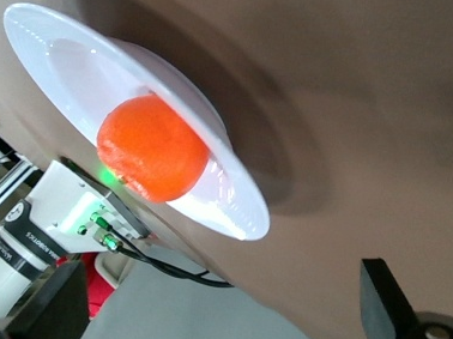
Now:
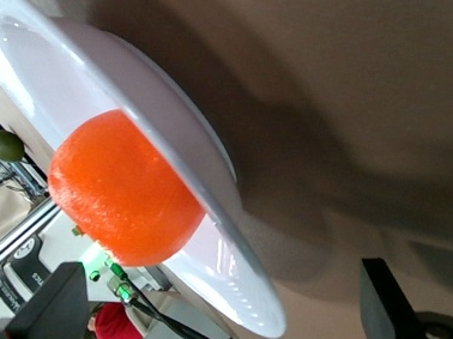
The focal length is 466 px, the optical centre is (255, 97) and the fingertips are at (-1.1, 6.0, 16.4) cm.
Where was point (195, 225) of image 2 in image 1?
[201, 171]
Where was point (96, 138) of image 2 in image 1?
[136, 114]
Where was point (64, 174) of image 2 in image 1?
[114, 143]
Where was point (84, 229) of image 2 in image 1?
[130, 179]
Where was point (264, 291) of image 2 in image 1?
[258, 204]
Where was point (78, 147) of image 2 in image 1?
[123, 123]
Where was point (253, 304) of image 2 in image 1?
[249, 216]
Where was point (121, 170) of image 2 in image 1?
[155, 135]
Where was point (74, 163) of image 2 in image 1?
[121, 134]
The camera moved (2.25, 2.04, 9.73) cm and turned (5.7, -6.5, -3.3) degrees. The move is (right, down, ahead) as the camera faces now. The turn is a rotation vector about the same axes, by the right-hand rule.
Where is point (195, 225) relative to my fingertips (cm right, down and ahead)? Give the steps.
In image 1: (201, 171)
Lens distortion: small
Without the rotation = (201, 171) rotated by (-5.7, 6.5, 3.3) degrees = (248, 217)
Disparity in x = 248 - 195 = 53 px
Pixels from centre = 248 - 255 = -7 px
Depth = (focal length * move right - pixels from centre * move ahead) / disparity = (466 * 2.25 - (-7) * 9.73) / 53 = (1048.5 - (-68.11)) / 53 = 1116.61 / 53 = 21.1 cm
Right of the camera = (x - centre x) * depth / focal length = (195 - 255) * 21.1 / 466 = -2.7 cm
Down from the camera = (y - centre y) * depth / focal length = (225 - 97) * 21.1 / 466 = 5.8 cm
From the fingertips = (right, down, depth) - fingertips = (-2.7, 5.8, 21.1) - (-1.1, 6.0, 16.4) = (-1.6, -0.2, 4.7) cm
Would closing now pinch that exact spot? no
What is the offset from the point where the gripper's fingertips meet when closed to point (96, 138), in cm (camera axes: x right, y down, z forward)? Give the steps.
In image 1: (136, 114)
Lens distortion: small
Without the rotation = (136, 114) rotated by (-5.7, 6.5, 3.3) degrees = (188, 155)
Disparity in x = 188 - 96 = 92 px
Pixels from centre = 188 - 255 = -67 px
Depth = (focal length * move right - pixels from centre * move ahead) / disparity = (466 * 2.25 - (-67) * 9.73) / 92 = (1048.5 - (-651.91)) / 92 = 1700.41 / 92 = 18.5 cm
Right of the camera = (x - centre x) * depth / focal length = (96 - 255) * 18.5 / 466 = -6.3 cm
Down from the camera = (y - centre y) * depth / focal length = (138 - 97) * 18.5 / 466 = 1.6 cm
From the fingertips = (right, down, depth) - fingertips = (-6.3, 1.6, 18.5) - (-1.1, 6.0, 16.4) = (-5.2, -4.4, 2.1) cm
Would closing now pinch that exact spot? no
